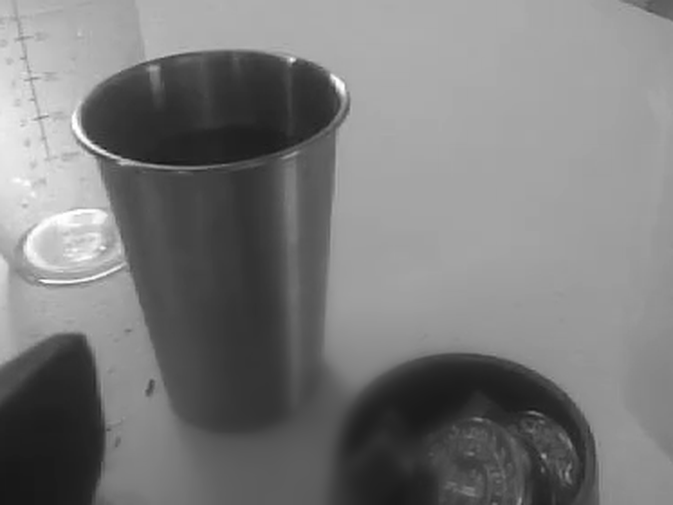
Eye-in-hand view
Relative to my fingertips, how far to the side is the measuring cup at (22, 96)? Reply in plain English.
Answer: Taken left-right from the claw, the measuring cup at (22, 96) is located 154 millimeters left.
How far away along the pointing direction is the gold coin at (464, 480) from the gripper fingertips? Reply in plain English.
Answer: Along the gripper's pointing direction, the gold coin at (464, 480) lies ahead of the fingertips by 76 millimeters.
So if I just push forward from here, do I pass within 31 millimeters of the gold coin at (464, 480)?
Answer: No
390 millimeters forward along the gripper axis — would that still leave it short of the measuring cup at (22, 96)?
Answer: No
